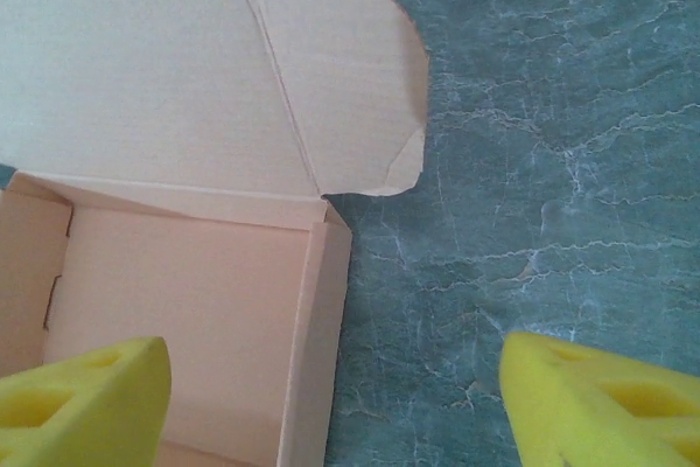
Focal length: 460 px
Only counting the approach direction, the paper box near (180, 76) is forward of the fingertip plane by 57 mm.
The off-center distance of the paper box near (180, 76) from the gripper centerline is 42 mm left.
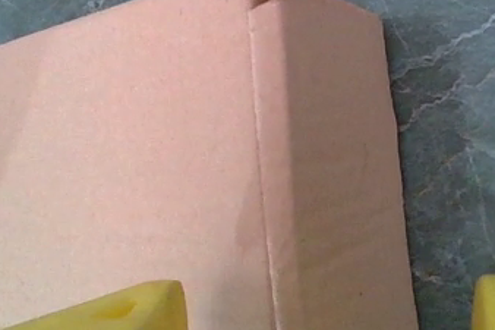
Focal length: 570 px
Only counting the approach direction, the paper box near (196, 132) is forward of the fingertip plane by 21 mm.
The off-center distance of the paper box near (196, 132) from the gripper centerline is 24 mm left.
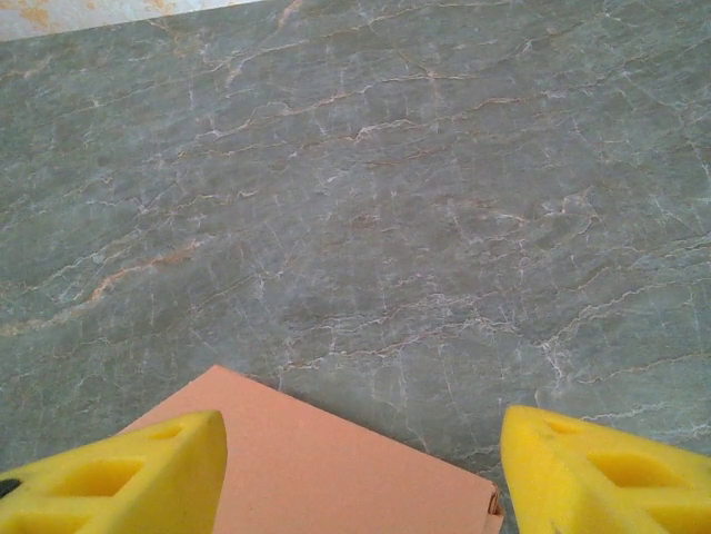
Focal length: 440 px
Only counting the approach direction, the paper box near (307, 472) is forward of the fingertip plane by 58 mm.
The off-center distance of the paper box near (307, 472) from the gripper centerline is 23 mm left.
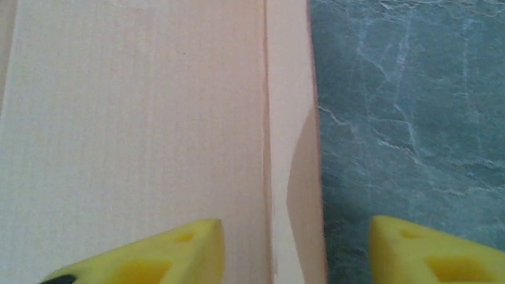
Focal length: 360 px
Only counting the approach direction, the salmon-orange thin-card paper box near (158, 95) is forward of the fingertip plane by 51 mm.
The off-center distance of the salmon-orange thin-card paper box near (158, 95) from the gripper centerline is 51 mm left.
